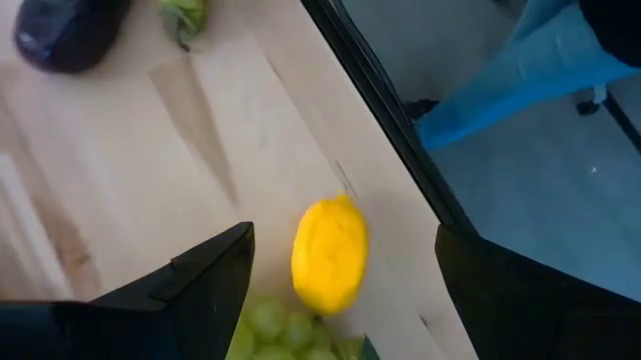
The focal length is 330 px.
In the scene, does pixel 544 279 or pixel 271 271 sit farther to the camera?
pixel 271 271

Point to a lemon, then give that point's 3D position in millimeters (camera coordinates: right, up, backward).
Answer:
(331, 254), at (5, -39, -179)

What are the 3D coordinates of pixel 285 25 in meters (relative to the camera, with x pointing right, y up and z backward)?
(-0.029, 0.127, -0.259)

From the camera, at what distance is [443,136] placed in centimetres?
102.3

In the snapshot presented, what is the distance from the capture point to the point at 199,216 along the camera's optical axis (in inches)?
8.44

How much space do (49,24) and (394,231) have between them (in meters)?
0.257

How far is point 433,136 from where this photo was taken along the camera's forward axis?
3.455 feet

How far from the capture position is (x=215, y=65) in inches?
9.46

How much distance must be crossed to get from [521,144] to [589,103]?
36.7 cm

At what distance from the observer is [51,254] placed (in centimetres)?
19.3

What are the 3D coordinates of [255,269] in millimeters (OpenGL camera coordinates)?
(-44, -57, -213)

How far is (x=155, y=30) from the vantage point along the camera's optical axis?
9.35 inches

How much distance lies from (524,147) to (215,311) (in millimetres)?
1417

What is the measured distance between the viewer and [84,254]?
196mm

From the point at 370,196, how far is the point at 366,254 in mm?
65

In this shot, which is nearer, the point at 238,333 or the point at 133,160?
the point at 238,333

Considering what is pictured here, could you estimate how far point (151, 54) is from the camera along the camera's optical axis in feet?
0.764

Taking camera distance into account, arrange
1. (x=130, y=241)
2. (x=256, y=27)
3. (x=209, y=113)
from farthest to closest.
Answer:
1. (x=256, y=27)
2. (x=209, y=113)
3. (x=130, y=241)
